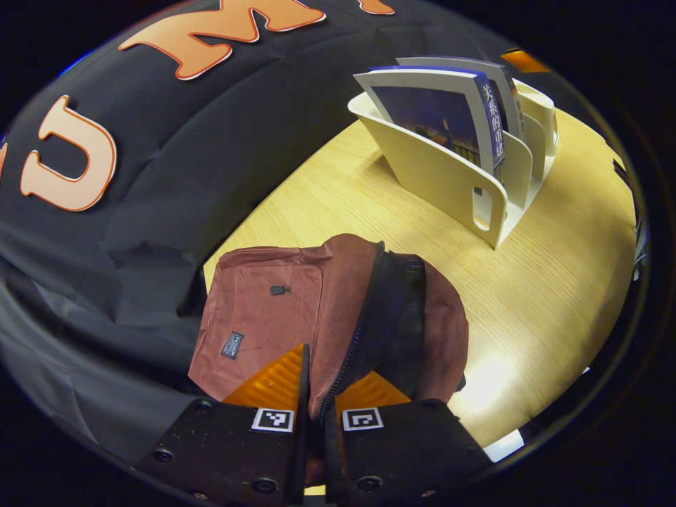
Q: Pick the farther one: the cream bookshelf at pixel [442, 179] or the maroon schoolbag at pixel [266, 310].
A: The maroon schoolbag.
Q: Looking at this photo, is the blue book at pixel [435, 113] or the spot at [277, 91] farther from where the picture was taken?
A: The spot at [277, 91].
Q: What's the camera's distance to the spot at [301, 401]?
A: About 0.07 meters.
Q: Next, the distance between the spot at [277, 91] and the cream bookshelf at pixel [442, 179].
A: About 0.40 meters.
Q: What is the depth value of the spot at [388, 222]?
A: About 0.38 meters.
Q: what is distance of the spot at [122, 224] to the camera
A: About 0.37 meters.
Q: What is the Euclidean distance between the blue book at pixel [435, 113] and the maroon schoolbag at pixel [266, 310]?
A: About 0.37 meters.
